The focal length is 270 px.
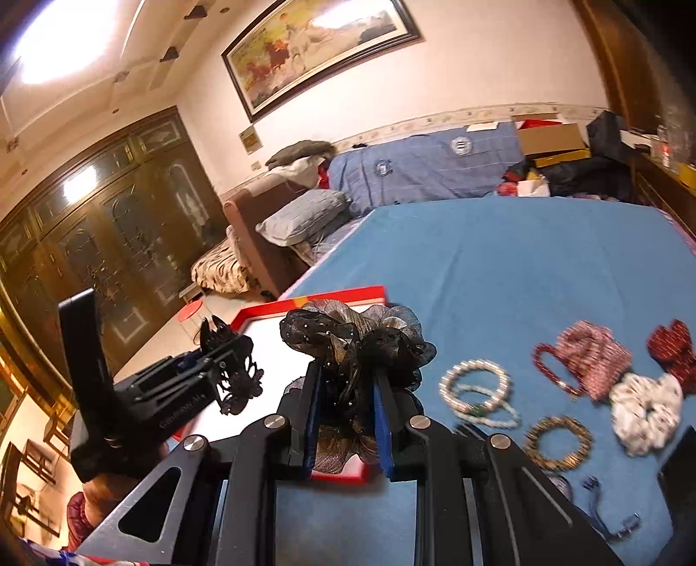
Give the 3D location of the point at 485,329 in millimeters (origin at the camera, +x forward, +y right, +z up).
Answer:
(291, 172, -35)

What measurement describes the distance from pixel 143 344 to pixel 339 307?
3.801 metres

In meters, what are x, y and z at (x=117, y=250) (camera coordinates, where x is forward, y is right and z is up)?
(2.440, -2.859, 0.624)

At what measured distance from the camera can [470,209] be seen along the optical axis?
55.8 cm

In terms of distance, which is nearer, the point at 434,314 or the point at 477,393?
the point at 477,393

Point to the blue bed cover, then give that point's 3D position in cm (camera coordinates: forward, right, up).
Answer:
(500, 261), at (37.4, 25.4, 6.2)

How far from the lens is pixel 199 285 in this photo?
297.5 centimetres

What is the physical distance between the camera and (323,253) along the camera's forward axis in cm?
164.7

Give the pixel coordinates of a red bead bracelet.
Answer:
(548, 362)

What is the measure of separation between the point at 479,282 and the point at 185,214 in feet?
12.703

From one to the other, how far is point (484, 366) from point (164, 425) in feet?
0.942

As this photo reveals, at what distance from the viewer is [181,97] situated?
2.471 meters

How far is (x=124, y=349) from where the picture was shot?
258.1cm

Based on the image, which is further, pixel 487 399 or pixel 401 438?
pixel 487 399

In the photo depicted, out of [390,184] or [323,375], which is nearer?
[323,375]

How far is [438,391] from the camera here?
0.255m

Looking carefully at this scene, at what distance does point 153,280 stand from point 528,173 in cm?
392.3

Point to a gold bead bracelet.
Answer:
[559, 442]

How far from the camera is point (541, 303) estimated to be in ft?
0.916

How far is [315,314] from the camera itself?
139 millimetres
